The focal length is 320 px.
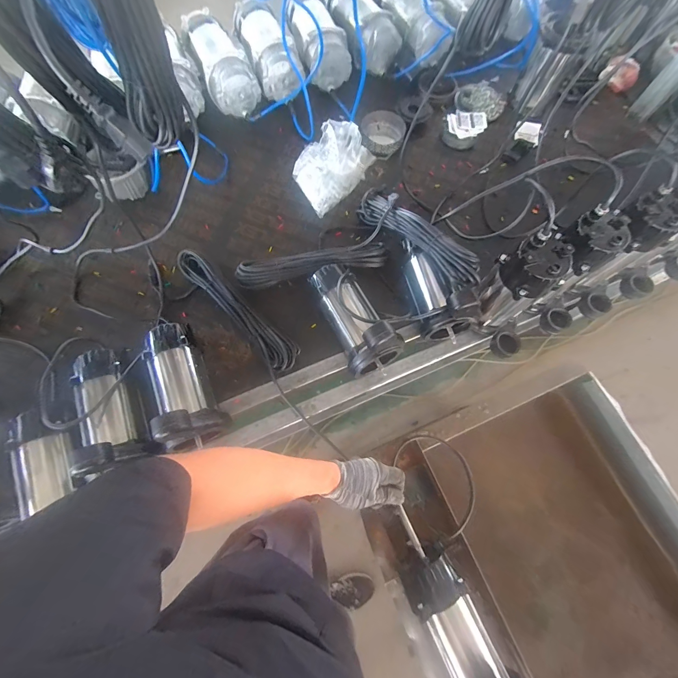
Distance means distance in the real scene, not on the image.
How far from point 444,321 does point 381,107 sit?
695 mm

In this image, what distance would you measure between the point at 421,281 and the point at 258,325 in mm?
363

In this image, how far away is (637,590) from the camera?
0.667m

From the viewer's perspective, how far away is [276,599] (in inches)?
14.72

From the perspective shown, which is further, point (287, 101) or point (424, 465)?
point (287, 101)

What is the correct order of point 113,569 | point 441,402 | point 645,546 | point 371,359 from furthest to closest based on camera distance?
1. point 441,402
2. point 645,546
3. point 371,359
4. point 113,569

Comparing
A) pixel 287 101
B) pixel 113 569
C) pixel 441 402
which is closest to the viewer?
pixel 113 569

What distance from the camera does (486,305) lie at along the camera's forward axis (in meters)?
0.642

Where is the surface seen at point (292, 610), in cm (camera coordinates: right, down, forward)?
(-5.4, 31.9, 36.9)

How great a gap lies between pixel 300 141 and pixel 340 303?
1.701ft

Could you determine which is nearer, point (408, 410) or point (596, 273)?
point (596, 273)

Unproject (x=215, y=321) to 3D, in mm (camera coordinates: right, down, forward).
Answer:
(-282, -39, 722)

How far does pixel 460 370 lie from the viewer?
4.961 feet

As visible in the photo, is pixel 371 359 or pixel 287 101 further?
pixel 287 101

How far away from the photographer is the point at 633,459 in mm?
695

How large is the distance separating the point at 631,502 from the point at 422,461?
20.32 inches

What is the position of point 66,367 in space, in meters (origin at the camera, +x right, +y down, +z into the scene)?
(-0.504, 0.054, 0.586)

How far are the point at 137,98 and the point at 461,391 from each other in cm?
141.7

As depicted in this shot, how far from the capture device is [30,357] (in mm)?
703

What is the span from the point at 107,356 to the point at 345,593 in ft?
3.668

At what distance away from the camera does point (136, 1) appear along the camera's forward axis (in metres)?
0.308

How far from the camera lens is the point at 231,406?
64.4cm

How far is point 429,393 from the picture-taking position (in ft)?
4.756
